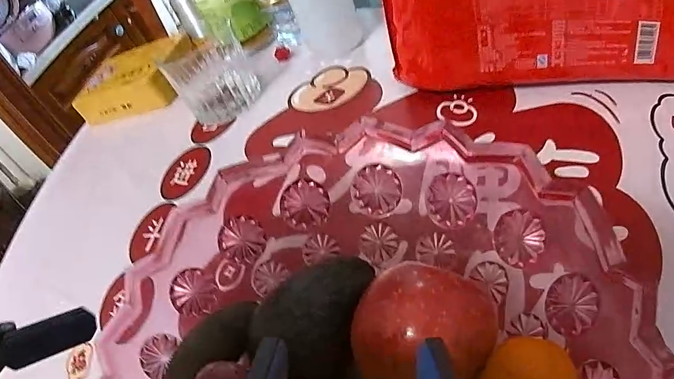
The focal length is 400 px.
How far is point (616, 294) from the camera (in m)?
0.143
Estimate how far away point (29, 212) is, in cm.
42.7
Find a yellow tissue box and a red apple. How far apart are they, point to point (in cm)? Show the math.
Yellow tissue box: at (126, 86), depth ≈ 40.6 cm
Red apple: at (414, 301), depth ≈ 16.3 cm
Difference in the image plane ≈ 37.0 cm
Depth difference = 40.6 - 16.3 = 24.3 cm
Straight-line distance = √(difference in the image plane² + depth difference²) = √(37.0² + 24.3²) = 44.3 cm
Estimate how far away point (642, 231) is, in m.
0.210
